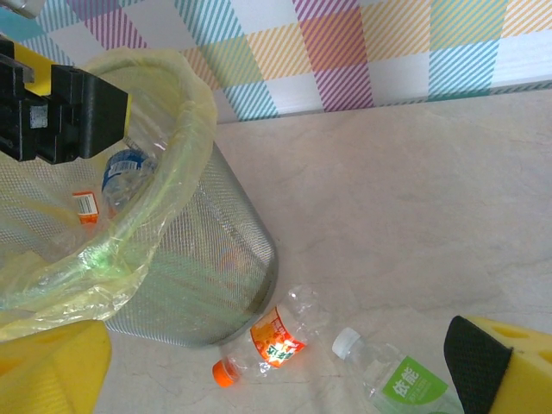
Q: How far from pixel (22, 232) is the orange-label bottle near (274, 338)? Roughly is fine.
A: Roughly 29 centimeters
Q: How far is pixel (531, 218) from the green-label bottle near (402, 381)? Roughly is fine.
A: Roughly 25 centimeters
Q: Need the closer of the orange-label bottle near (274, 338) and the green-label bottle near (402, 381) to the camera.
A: The green-label bottle
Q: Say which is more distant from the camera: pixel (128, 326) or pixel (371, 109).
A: Pixel (371, 109)
